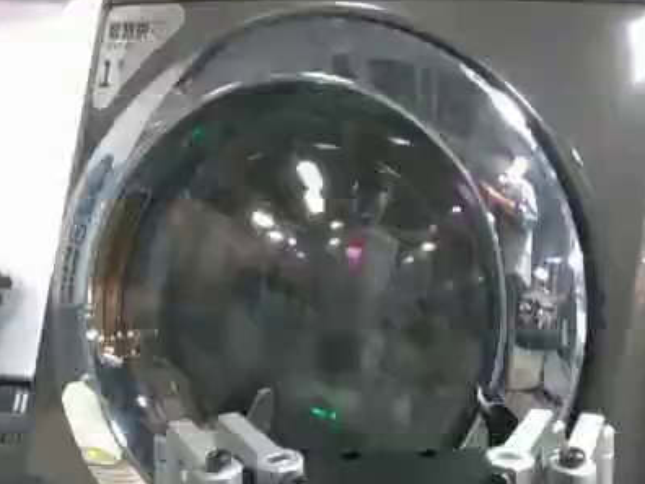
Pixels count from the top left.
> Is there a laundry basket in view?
No.
